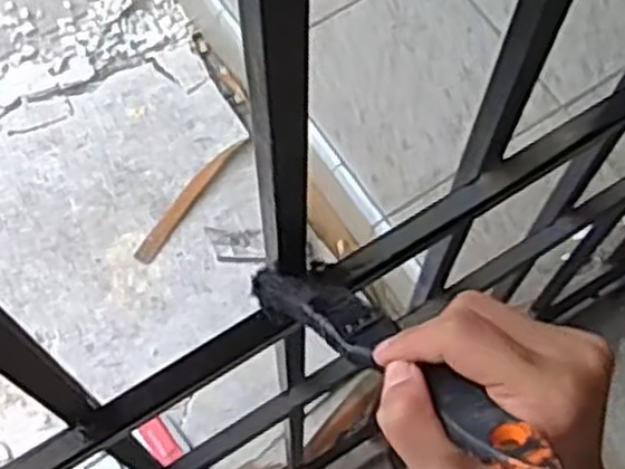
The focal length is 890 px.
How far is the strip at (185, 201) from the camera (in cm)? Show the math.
Endpoints: (244, 138), (141, 264)
Actual size ≈ 23.3 cm
Size in pixels = sqrt((244 - 141)^2 + (264 - 138)^2) = 163 px
Distance from the camera = focal length * actual size / size in pixels = 890 * 23.3 / 163 = 127.2 cm
